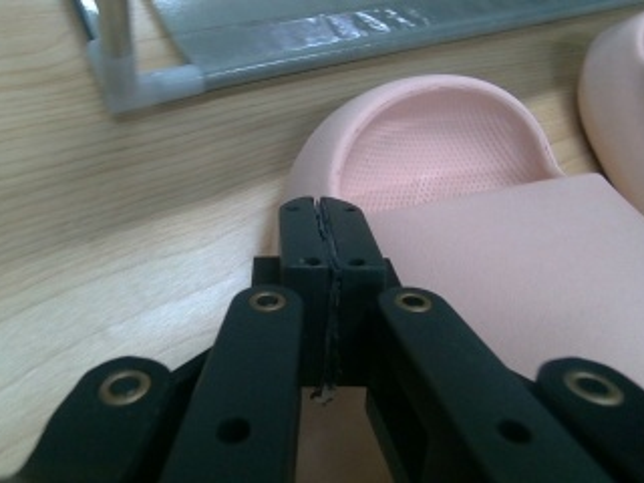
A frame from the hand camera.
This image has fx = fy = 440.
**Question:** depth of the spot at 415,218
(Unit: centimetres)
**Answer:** 15.2 centimetres.

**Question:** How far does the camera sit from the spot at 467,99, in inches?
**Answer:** 6.6 inches.

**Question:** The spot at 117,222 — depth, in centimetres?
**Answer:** 13.5 centimetres.

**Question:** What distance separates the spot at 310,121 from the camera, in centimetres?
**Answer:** 17.7 centimetres.

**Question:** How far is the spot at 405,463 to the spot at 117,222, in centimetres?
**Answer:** 11.0 centimetres.

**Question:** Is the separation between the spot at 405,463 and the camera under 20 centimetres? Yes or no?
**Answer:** Yes.

